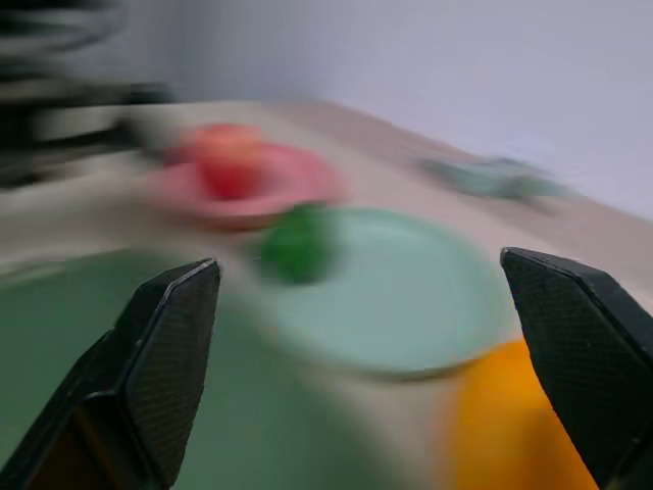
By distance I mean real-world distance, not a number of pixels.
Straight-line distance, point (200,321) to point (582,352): 7 centimetres.
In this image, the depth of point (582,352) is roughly 7 centimetres.
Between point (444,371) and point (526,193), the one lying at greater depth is point (526,193).
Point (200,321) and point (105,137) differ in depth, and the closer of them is point (200,321).
